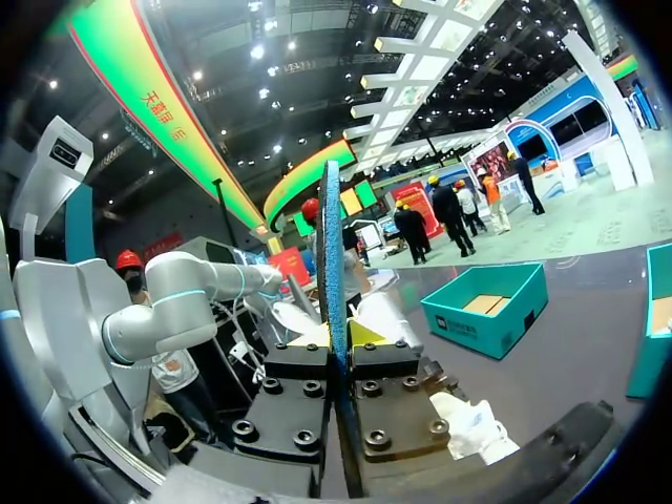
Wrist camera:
> distance from camera to the point at (442, 127)? [feet]
about 26.0 ft
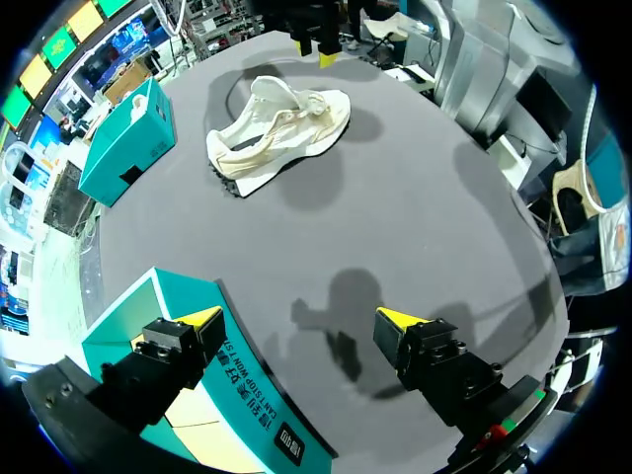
> distance from camera to the point at (407, 234)? [feet]
about 1.0 ft
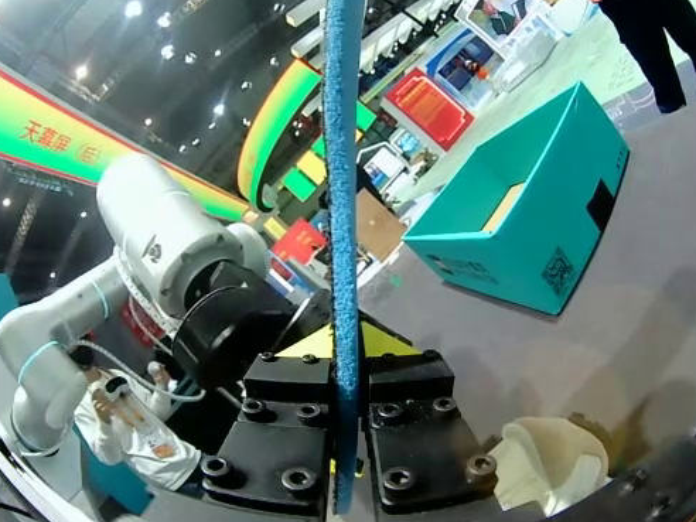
> distance from camera to the insole @ (345, 173)? [feet]
about 0.2 ft
